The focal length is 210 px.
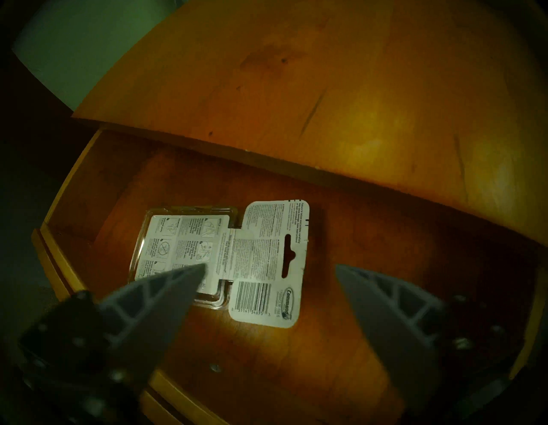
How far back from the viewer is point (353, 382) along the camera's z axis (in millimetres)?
136

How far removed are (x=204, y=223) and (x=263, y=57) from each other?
14.6 centimetres

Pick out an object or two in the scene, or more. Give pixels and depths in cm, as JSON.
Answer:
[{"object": "package", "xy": [225, 260], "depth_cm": 16.9}]

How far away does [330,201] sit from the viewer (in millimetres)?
195

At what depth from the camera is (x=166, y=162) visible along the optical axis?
27.8 centimetres

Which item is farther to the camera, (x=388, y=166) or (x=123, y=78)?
(x=123, y=78)

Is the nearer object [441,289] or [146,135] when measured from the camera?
[441,289]

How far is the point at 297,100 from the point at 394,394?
0.711ft

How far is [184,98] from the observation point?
0.504 ft

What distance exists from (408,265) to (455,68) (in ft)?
0.48

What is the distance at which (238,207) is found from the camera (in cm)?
22.0

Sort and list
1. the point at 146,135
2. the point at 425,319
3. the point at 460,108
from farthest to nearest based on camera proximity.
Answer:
the point at 146,135 → the point at 460,108 → the point at 425,319

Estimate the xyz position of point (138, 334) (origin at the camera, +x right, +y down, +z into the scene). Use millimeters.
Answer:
(-43, 41, 61)

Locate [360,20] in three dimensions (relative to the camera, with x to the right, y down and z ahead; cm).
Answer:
(7.3, -15.5, 13.9)

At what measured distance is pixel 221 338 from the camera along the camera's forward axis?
0.570ft

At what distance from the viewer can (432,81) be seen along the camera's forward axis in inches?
3.89

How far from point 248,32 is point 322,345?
0.28m

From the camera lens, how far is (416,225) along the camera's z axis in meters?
0.17
